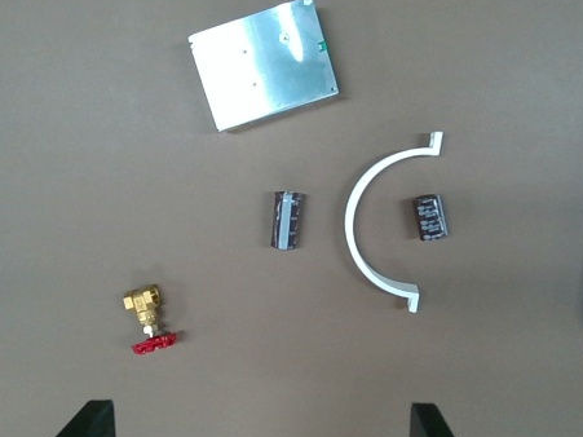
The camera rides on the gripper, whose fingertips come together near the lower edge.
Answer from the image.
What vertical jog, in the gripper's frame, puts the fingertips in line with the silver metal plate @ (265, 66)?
up: 20.7 centimetres

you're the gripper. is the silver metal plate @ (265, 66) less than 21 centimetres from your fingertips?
no

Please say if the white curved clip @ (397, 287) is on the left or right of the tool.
right

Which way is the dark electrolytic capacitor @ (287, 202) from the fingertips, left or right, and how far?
right: 0.3 centimetres

